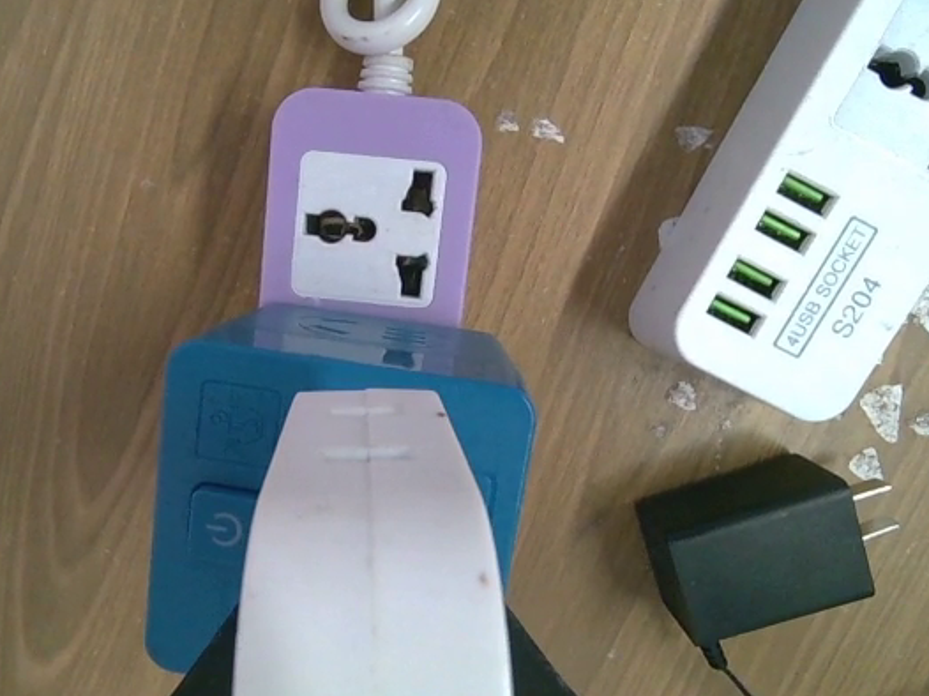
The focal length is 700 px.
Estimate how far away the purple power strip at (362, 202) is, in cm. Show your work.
True size ≈ 4.7 cm
Edges: (268, 192), (472, 215)
Apparent size = sqrt((472 - 268)^2 + (215 - 192)^2) = 205 px
Depth = focal length * true size / apparent size = 700 * 4.7 / 205 = 16.0 cm
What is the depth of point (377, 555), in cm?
6.0
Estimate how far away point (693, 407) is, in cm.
19.8
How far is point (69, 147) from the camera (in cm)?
19.0
